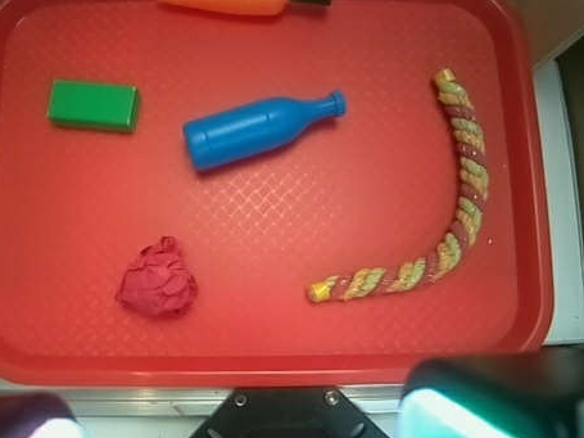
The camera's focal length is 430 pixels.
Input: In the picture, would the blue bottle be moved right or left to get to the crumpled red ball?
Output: left
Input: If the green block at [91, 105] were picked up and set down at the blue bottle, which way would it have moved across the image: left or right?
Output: right
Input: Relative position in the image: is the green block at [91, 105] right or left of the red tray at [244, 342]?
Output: left
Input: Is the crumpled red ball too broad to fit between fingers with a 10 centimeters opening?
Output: nope
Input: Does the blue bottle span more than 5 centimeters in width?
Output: nope
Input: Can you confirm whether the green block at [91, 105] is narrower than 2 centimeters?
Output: nope
